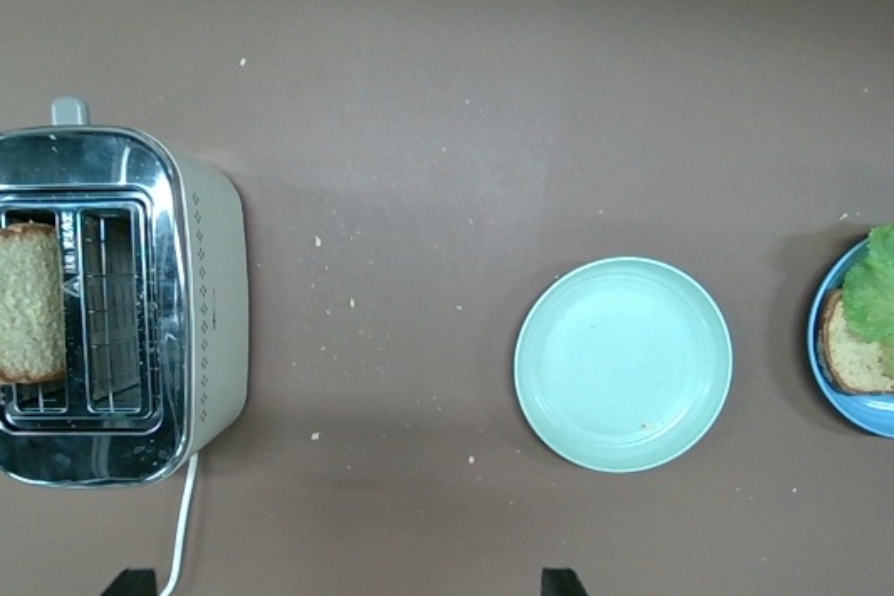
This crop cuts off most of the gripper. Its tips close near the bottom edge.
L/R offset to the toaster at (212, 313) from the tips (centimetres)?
12.5 to the left

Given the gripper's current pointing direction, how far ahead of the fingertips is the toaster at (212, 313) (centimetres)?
32.8

